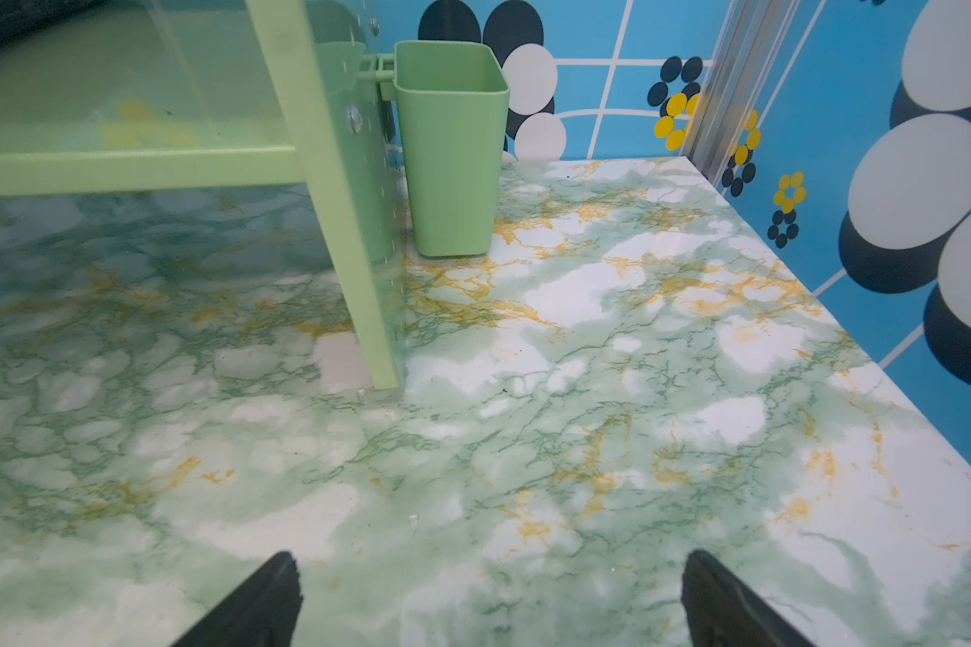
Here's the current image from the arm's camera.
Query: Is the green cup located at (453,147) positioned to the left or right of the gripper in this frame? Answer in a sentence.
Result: Measured against the claw, the green cup located at (453,147) lies left.
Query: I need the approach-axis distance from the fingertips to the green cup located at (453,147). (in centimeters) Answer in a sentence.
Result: The axial distance from the jaws to the green cup located at (453,147) is 18.1 centimeters.
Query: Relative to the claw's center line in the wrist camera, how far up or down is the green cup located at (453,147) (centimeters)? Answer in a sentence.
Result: The up/down offset of the green cup located at (453,147) from the tool axis, in the gripper frame, is 8.0 centimeters up.
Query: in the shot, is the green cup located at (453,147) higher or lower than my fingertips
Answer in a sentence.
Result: The green cup located at (453,147) is higher in the shot.
